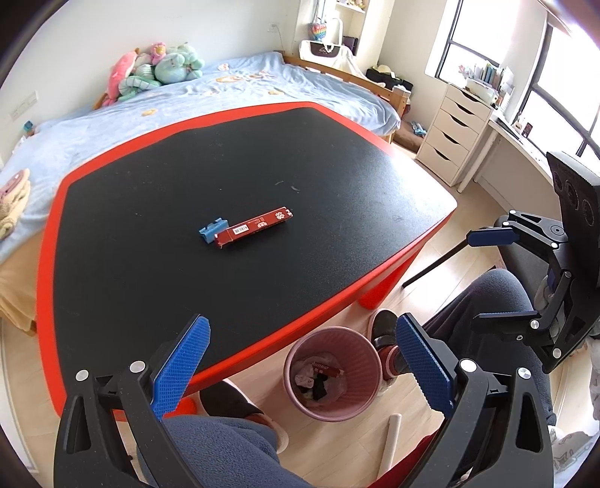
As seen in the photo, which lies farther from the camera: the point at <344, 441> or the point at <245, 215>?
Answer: The point at <344, 441>.
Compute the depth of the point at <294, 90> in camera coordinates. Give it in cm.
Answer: 85.9 cm.
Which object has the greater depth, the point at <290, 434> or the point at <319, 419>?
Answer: The point at <290, 434>.
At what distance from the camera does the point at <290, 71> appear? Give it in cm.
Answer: 109.2 cm.
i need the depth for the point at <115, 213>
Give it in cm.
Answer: 25.3 cm.
